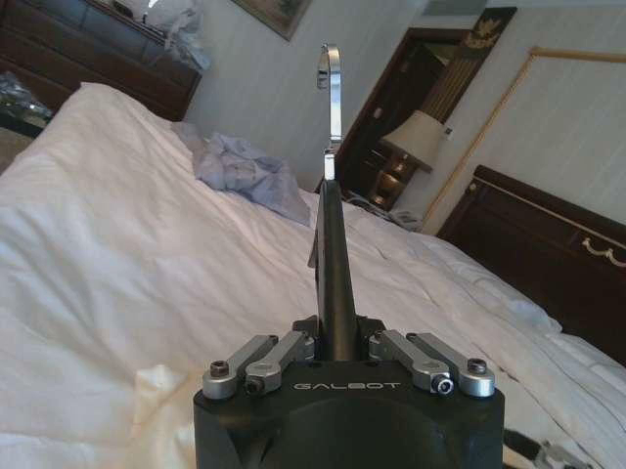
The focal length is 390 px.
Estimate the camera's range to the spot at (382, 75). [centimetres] The camera is 376.8 centimetres from the spot at (382, 75).
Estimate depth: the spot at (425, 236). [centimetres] The camera is 218.6 centimetres from the spot at (425, 236).
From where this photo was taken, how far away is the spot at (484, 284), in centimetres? Roughly 180.4 centimetres from the viewpoint.
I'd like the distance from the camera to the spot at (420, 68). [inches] Estimated at 146.2 inches.
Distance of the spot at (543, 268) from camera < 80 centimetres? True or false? false
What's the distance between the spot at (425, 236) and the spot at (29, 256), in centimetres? Best guess: 200.6 centimetres.
